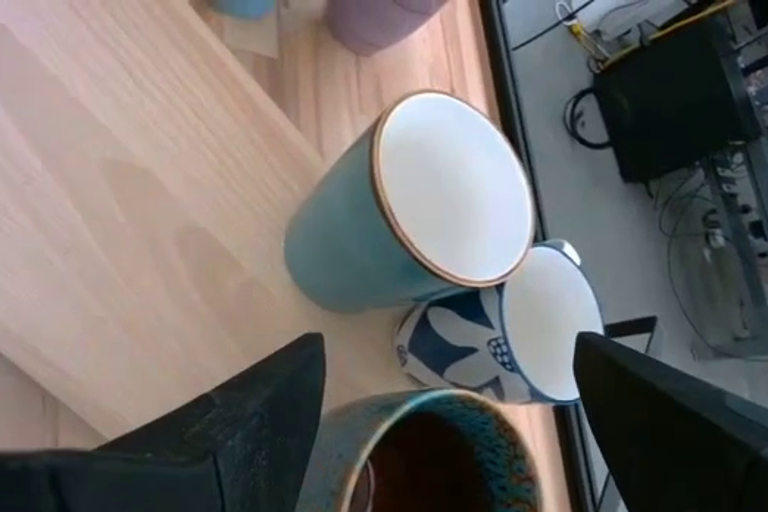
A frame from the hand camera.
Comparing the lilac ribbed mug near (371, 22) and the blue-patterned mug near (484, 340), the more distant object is the lilac ribbed mug.
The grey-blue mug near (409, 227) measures 8.6 cm across.
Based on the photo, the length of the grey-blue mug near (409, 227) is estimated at 13.8 cm.
